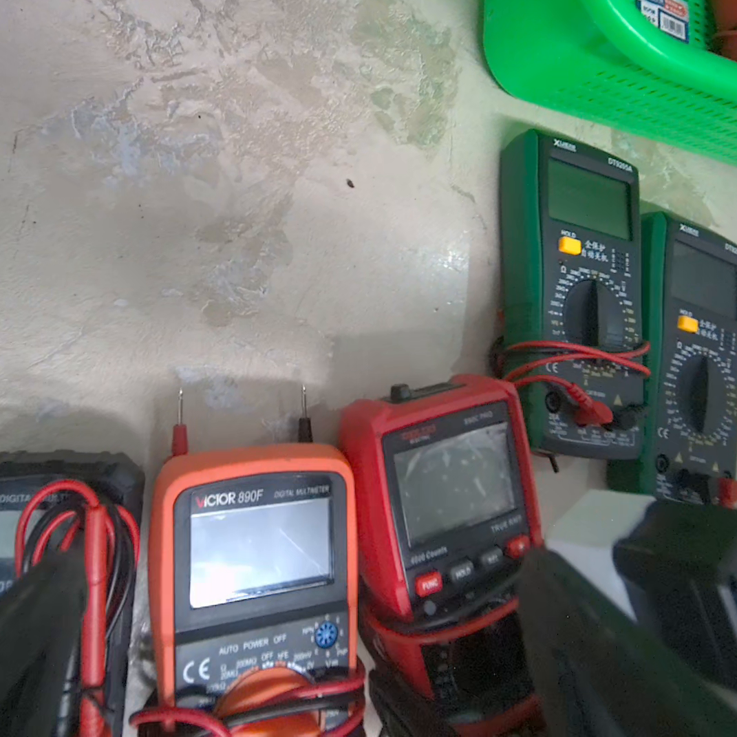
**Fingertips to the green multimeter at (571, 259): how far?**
Roughly 22.6 cm.

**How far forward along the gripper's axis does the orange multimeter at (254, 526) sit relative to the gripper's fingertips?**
I'd say 6.0 cm.

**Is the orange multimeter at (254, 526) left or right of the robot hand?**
Should be left.

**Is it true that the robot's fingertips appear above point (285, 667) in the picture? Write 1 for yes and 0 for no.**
1.

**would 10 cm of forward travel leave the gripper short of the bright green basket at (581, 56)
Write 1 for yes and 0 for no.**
1

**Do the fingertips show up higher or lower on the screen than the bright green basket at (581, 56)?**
In the image, the fingertips appear lower than the bright green basket at (581, 56).

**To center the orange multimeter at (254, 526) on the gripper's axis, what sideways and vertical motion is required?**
Shift 2.1 cm to the left and 5.8 cm down.

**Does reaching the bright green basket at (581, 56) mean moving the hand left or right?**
For the bright green basket at (581, 56), it's right.

